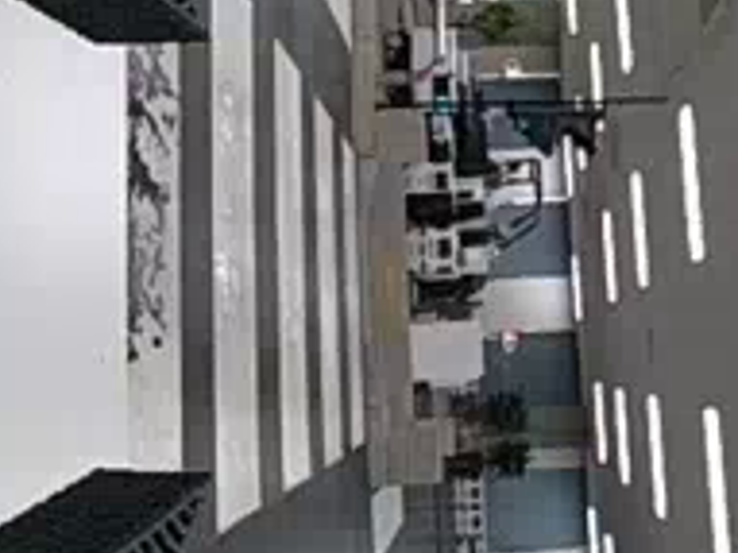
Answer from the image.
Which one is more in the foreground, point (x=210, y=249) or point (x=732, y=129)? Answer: point (x=210, y=249)
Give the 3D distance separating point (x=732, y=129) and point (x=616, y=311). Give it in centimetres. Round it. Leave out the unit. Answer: 512
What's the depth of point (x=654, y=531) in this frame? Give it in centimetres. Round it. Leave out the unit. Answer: 836
